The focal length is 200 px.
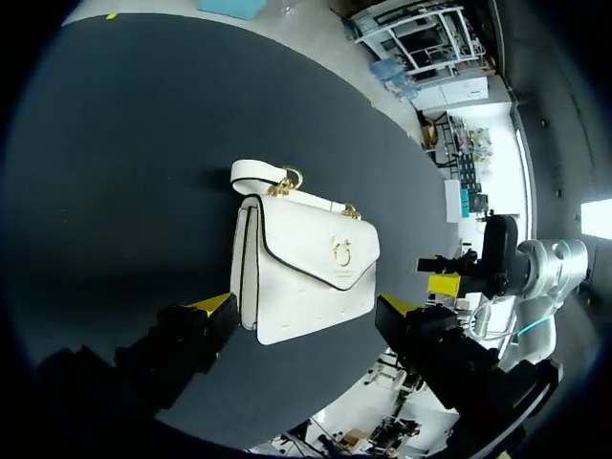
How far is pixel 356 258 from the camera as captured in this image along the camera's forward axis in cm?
24.8

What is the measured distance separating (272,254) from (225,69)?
0.235m

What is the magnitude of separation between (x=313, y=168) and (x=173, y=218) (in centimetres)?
19.6

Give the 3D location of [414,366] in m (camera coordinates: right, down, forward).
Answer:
(0.049, 0.063, 0.066)

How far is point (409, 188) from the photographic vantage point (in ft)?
1.863

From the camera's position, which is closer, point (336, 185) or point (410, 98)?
point (336, 185)

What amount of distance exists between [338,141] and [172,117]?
26.3 centimetres

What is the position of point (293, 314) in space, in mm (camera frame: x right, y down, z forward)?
(-12, 83, 181)

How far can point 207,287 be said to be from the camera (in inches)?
7.13

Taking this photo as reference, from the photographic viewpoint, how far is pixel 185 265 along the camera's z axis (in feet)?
0.548

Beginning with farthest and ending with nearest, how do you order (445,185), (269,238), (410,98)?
(410,98) > (445,185) > (269,238)

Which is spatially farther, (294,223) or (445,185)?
(445,185)

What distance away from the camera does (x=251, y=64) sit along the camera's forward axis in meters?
0.207

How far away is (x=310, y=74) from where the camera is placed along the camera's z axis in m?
0.282

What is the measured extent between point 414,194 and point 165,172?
0.671 meters

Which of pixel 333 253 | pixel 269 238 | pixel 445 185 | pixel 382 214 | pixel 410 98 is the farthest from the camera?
pixel 410 98

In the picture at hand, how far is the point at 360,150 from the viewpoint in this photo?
1.223 ft

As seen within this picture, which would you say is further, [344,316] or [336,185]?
[336,185]

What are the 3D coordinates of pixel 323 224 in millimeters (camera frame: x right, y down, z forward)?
(19, -4, 217)

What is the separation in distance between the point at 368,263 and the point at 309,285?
0.110m

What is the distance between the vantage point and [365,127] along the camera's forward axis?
0.393 m

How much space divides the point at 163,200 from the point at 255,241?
0.321ft

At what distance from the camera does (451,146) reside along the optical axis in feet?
12.618
